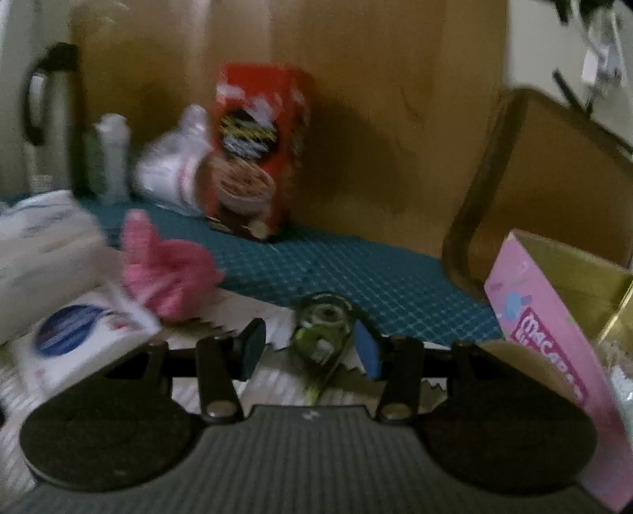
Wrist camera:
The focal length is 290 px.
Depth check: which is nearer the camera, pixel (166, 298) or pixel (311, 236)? Pixel (166, 298) is closest.
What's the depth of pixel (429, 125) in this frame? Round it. Depth: 33 cm.
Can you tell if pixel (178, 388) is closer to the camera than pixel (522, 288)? Yes.
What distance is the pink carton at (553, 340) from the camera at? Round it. Somewhere near 14 cm.
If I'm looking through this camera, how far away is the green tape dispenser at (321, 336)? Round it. It's roughly 19 cm from the lens.
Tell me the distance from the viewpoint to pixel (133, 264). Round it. It's about 18 cm away.
